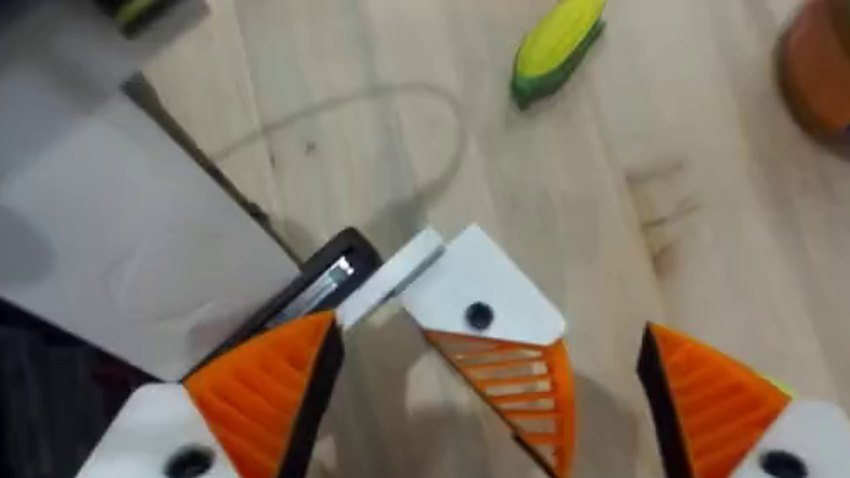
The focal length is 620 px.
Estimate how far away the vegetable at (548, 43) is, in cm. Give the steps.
Real span ≈ 3.8 cm
Edges: (530, 30), (576, 64)
Apparent span = √((576 - 530)² + (64 - 30)²) = 57 px
Depth = focal length · real span / apparent span = 620 · 3.8 / 57 = 41.3 cm
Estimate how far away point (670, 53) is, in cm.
43.6
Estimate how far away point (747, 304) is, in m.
0.411
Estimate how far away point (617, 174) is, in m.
0.422
